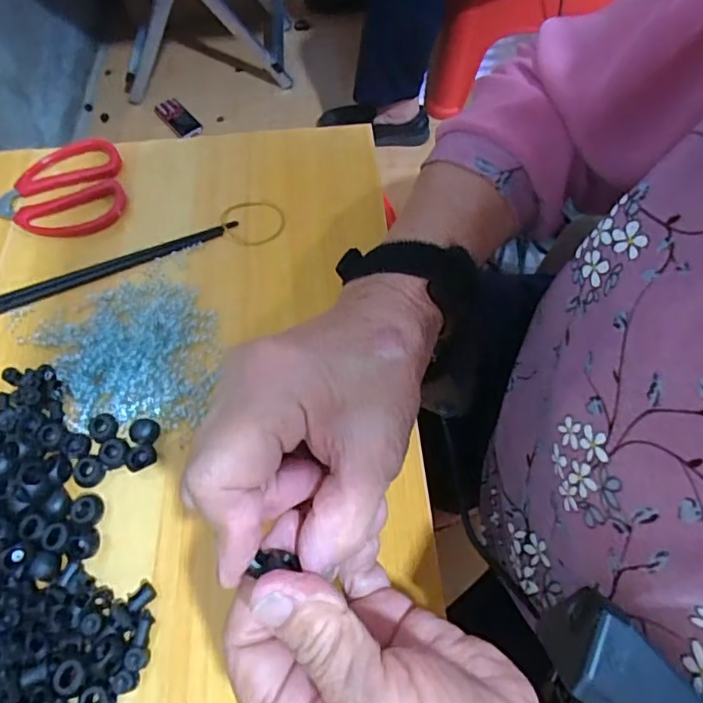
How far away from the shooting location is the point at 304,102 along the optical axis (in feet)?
4.071

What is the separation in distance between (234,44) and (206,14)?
0.119 meters

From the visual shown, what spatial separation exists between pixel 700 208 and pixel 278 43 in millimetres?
1308

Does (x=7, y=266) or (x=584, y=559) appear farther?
(x=7, y=266)

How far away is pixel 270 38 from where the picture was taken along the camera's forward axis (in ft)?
4.103

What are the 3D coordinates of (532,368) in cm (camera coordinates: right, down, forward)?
(11.8, 0.7, 36.9)

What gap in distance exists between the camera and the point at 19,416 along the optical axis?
35.6cm

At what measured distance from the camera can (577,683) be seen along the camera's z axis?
0.209 metres

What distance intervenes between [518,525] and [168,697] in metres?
0.216

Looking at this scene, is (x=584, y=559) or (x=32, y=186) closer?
(x=584, y=559)

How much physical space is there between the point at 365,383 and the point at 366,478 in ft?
0.117

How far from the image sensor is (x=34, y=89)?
0.997 meters

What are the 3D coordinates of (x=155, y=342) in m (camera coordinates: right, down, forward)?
(-0.132, -0.010, 0.371)

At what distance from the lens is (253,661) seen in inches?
8.67

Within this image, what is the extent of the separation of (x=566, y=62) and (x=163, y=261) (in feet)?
1.006

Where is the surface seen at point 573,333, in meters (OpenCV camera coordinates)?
(0.124, -0.013, 0.313)

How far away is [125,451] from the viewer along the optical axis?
1.134 ft

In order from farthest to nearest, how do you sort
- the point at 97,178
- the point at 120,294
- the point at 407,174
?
1. the point at 407,174
2. the point at 97,178
3. the point at 120,294

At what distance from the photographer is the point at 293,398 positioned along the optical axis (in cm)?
20.3

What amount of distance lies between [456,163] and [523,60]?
0.253 ft

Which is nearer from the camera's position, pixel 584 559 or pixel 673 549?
pixel 673 549

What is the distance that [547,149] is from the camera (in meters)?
0.295

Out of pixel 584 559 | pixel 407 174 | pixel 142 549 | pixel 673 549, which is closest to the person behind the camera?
pixel 673 549
